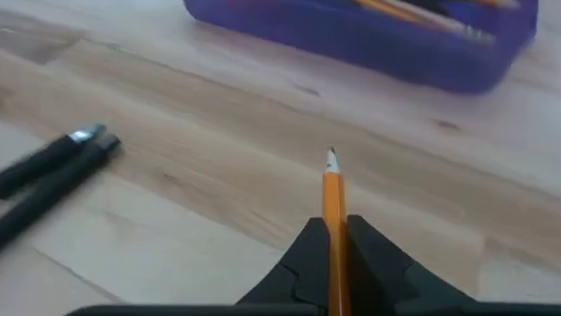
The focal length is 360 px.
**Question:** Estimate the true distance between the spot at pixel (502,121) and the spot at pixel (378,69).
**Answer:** approx. 74 mm

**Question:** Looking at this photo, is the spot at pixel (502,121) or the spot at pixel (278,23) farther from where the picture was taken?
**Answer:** the spot at pixel (278,23)

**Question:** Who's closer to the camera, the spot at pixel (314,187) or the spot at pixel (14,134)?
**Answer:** the spot at pixel (314,187)

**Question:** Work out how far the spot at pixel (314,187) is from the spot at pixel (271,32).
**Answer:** approx. 114 mm

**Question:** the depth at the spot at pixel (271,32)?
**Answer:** approx. 230 mm

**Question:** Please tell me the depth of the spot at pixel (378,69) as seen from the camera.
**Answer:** approx. 214 mm

